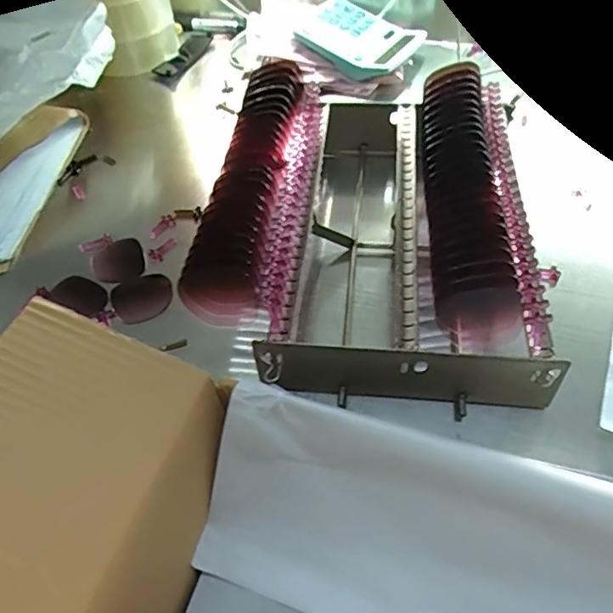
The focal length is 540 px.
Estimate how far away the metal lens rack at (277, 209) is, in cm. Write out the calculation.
Edges: (176, 287), (544, 290)
Physical size ~ 31.7 cm
Apparent size = sqrt((544 - 176)**2 + (290 - 287)**2) = 368 px
Distance = focal length * physical size / apparent size = 540 * 31.7 / 368 = 46.5 cm
